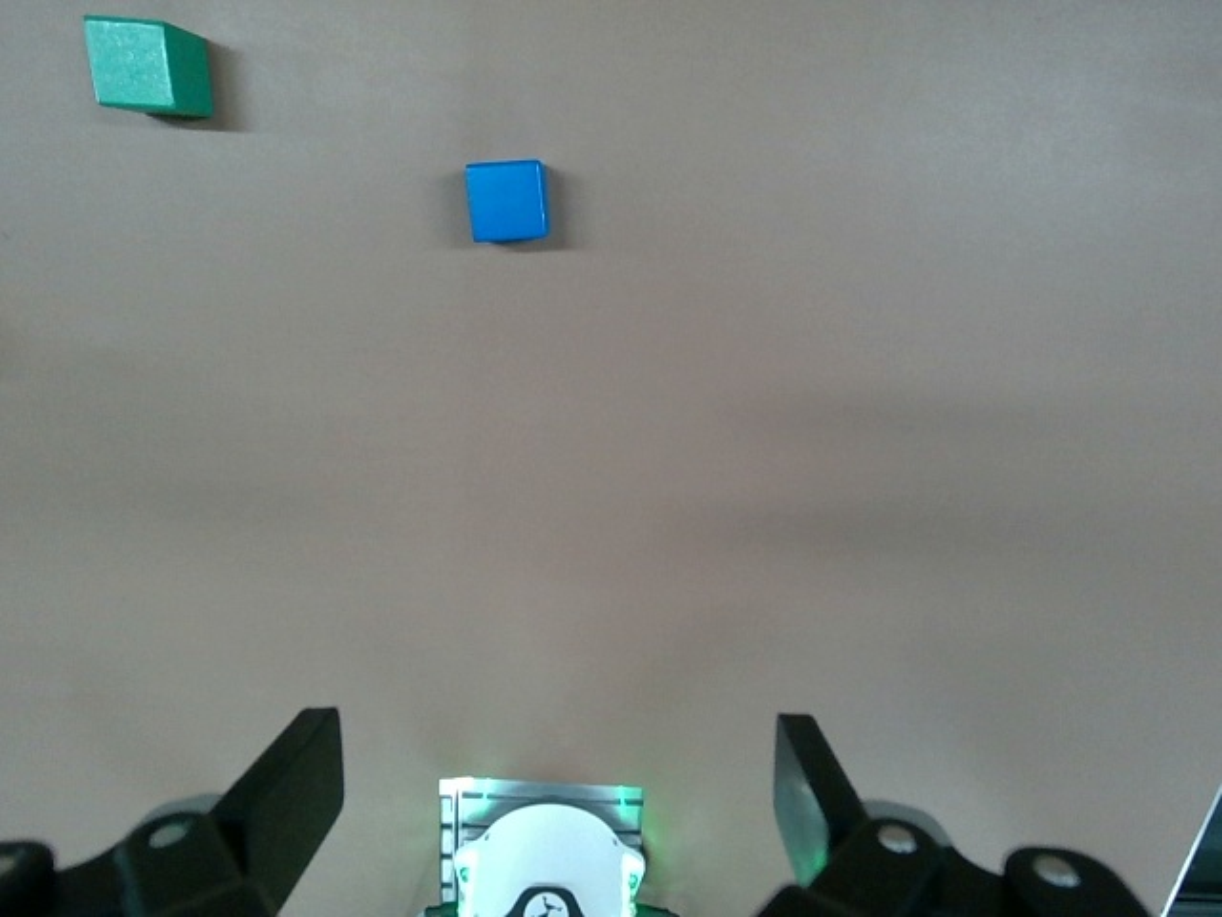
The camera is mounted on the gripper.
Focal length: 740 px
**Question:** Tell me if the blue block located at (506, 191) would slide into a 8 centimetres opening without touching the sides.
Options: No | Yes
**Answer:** Yes

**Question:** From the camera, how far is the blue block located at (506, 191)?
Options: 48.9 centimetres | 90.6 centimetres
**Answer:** 48.9 centimetres

